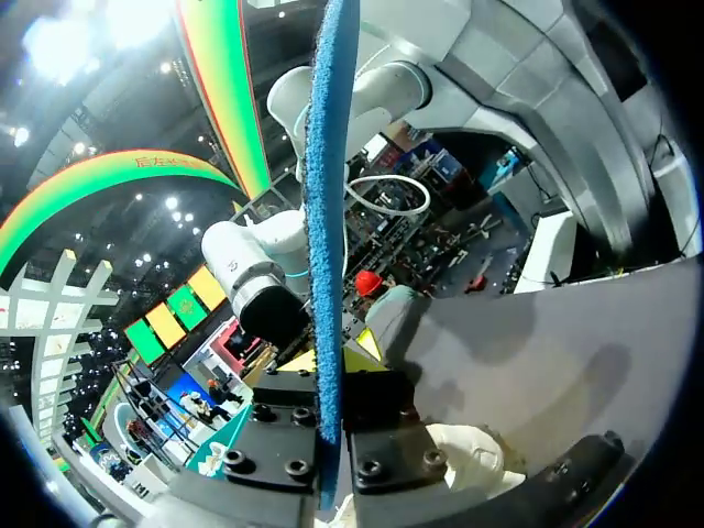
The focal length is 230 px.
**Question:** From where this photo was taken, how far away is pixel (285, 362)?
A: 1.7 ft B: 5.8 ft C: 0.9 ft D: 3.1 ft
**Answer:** C

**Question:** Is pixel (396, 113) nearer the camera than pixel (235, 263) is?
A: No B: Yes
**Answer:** A

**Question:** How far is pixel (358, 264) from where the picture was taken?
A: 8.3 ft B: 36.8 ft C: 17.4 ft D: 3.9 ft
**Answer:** A

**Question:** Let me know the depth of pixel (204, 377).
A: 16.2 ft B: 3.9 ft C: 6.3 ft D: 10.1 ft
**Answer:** A

